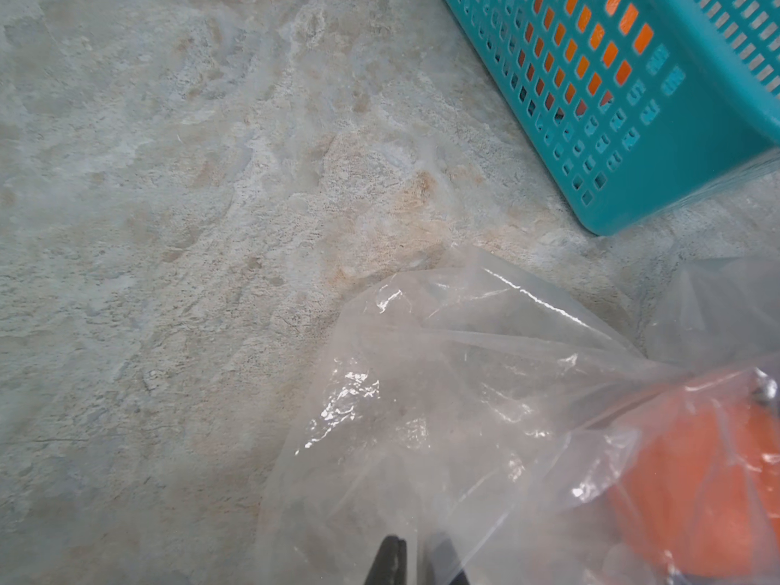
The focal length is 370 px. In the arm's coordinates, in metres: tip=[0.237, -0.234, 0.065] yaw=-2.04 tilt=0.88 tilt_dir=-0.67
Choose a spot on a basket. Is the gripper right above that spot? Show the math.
Basket: at (668, 95)
Going straight down, the gripper lands at: (384, 529)
Error right in the image ≈ 0.096 m
Error up in the image ≈ 0.149 m
Image right, in the arm's axes = (cos(yaw), sin(yaw)) = (cos(-2.04), sin(-2.04)) = (-0.452, -0.892)
Image up, in the arm's axes = (-sin(yaw), cos(yaw)) = (0.892, -0.452)
Move = error right · image right + error up · image up = 0.096 · (-0.452, -0.892) + 0.149 · (0.892, -0.452) = (0.090, -0.153) m
New position = tip + move = (0.237, -0.234) + (0.090, -0.153) = (0.327, -0.387) m
Distance to move = √(0.090² + (-0.153)²) = 0.178 m
Lined up (within 0.02 m)? 0.178 ≥ 0.02, so no
